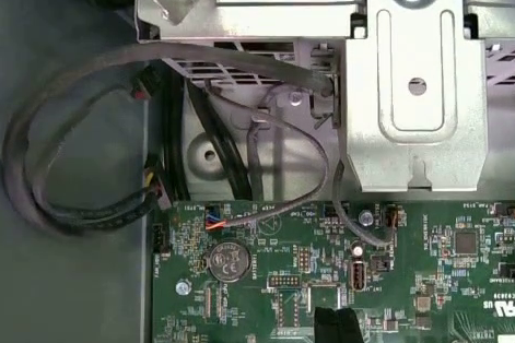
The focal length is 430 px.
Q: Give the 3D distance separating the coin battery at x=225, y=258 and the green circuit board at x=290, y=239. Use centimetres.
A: The straight-line distance between the coin battery and the green circuit board is 3.4 centimetres.
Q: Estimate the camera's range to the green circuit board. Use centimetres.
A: The green circuit board has a depth from the camera of 22.4 centimetres.
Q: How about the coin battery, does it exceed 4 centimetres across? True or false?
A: false
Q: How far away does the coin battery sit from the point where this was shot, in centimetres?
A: The coin battery lies at roughly 21.8 centimetres from the camera.
